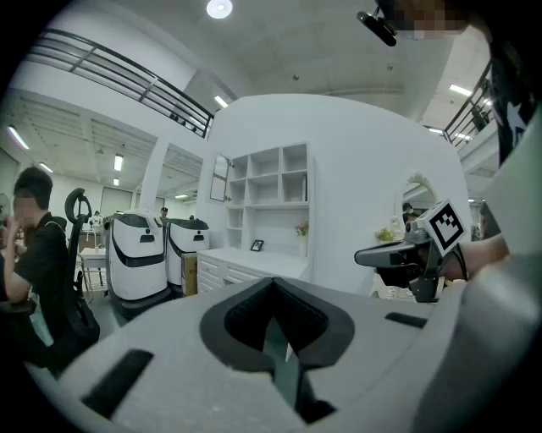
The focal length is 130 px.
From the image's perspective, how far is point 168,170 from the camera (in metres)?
3.143

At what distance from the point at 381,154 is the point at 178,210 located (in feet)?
25.561

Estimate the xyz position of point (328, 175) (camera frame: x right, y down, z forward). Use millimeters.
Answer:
(618, -429, 1279)

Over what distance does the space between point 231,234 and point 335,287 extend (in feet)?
4.414

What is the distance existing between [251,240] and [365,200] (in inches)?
51.91

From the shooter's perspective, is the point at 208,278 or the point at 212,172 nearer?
the point at 208,278

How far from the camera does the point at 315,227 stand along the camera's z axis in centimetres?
128.9

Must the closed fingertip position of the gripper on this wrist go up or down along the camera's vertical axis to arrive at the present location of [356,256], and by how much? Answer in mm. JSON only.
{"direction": "down", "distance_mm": 26}

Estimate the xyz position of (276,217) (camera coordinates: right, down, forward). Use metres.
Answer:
(0.064, 0.032, 1.471)

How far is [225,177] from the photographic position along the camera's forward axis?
1488mm

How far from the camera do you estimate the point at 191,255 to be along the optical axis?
1.218 metres

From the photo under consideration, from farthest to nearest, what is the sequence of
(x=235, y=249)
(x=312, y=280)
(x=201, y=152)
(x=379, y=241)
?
(x=201, y=152) > (x=235, y=249) > (x=312, y=280) > (x=379, y=241)

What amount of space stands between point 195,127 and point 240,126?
4.037ft

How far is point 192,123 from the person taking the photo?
2.188 m

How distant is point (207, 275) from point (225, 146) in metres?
2.090

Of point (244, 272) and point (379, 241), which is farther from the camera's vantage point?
point (379, 241)

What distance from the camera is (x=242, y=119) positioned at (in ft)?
6.559

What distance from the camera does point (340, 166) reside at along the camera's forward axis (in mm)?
1224

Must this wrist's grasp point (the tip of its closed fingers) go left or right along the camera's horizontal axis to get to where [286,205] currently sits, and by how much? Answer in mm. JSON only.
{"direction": "right", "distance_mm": 139}

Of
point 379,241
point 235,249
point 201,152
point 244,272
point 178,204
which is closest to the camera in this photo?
point 244,272

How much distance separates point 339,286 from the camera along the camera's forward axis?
110.6cm

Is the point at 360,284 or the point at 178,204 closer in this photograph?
the point at 360,284

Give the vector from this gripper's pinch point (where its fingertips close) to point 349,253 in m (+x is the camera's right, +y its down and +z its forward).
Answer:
(0.760, 0.323, 0.999)

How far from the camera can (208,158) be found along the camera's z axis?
229.0cm

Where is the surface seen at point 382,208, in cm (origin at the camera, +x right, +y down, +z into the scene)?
(107.4, -6.3, 100.1)

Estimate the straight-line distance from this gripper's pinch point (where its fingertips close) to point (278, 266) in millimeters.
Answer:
856

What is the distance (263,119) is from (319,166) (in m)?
1.269
